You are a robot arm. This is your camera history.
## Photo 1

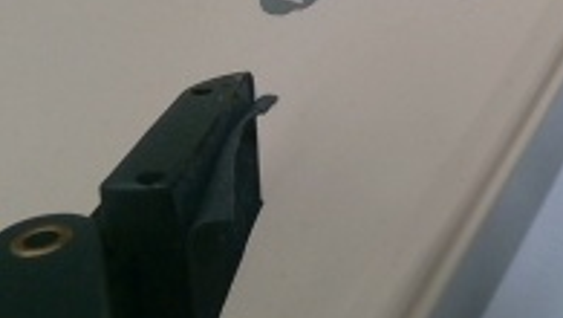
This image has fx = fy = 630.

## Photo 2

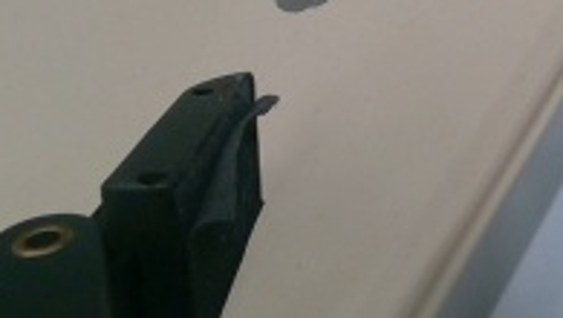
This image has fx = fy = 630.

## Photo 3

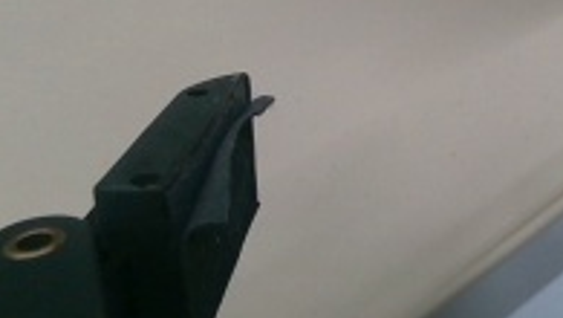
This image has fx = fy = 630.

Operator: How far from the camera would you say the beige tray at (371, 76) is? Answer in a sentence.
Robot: The camera is 0.215 metres from the beige tray at (371, 76).
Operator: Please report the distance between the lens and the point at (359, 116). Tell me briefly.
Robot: About 0.208 metres.
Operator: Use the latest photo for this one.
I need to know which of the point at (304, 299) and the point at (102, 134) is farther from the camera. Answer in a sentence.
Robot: The point at (102, 134) is further.
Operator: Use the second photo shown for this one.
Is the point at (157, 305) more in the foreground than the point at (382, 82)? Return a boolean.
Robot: True
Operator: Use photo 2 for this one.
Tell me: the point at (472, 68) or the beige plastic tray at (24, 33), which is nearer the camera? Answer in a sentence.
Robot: The nearer one is the point at (472, 68).
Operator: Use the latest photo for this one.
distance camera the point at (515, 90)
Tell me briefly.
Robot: Estimated at 0.201 metres.
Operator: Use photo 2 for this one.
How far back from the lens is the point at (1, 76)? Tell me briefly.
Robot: Depth: 0.235 metres.
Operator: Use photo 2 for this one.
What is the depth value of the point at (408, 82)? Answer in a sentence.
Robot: The camera is 0.211 metres from the point at (408, 82).
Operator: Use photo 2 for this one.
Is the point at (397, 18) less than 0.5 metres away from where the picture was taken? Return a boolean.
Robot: True
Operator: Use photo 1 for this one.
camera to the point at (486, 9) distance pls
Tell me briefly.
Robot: 0.215 metres from the camera.
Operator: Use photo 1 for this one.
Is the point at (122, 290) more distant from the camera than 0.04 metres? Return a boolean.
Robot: True
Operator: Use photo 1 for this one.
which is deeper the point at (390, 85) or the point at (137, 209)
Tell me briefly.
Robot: Looks like the point at (390, 85).
